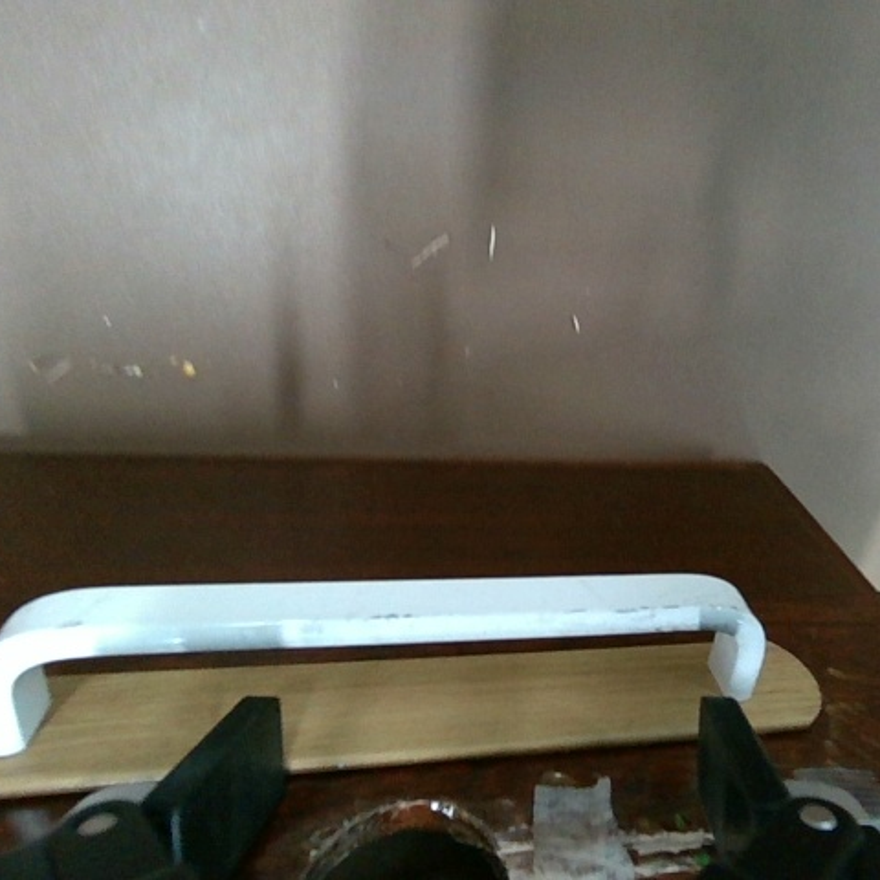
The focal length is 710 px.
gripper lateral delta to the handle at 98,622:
left: 0.074 m
